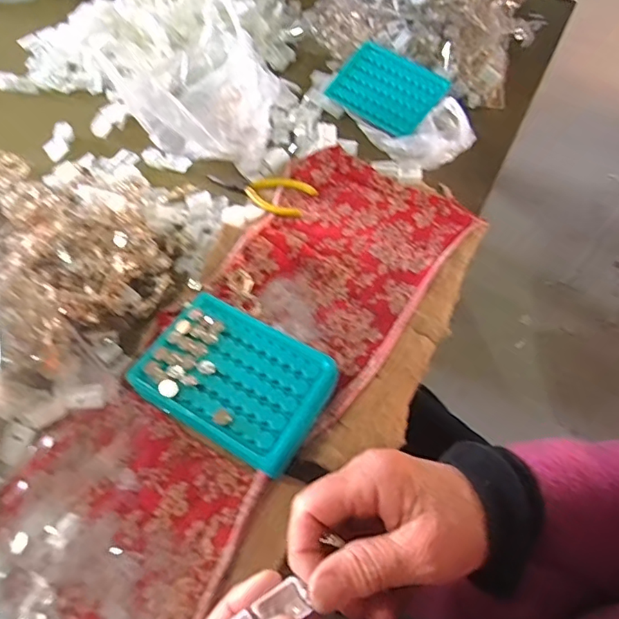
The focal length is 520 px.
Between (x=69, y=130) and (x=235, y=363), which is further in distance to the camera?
(x=69, y=130)

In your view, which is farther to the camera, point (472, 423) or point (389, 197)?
point (472, 423)

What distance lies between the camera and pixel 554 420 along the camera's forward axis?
1150 millimetres

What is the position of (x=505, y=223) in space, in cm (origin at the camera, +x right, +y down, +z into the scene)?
(55.9, -24.8, 147.7)

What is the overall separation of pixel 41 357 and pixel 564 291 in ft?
4.208

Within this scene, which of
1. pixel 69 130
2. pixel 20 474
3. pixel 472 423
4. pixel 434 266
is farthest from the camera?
pixel 472 423

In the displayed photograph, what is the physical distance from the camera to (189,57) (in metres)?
0.616

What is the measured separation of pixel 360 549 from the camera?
0.278 m

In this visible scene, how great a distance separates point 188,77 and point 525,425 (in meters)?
0.971

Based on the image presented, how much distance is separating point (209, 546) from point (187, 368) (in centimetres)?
12.3

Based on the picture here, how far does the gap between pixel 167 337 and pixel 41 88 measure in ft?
1.582

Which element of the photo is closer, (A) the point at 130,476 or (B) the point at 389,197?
(A) the point at 130,476

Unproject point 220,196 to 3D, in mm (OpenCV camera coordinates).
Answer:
(-97, -124, 561)

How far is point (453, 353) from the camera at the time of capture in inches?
48.78

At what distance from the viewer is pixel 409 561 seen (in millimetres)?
270

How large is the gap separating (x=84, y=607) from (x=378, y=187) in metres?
0.443

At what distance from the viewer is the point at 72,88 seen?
0.683 metres

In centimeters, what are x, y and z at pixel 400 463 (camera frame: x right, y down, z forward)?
(5.0, 8.3, 29.4)

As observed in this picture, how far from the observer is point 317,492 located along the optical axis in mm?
291

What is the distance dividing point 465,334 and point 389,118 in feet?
2.515

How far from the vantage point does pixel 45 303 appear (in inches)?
16.07

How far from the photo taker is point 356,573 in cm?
27.2

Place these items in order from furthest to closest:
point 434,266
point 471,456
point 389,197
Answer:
point 389,197
point 434,266
point 471,456
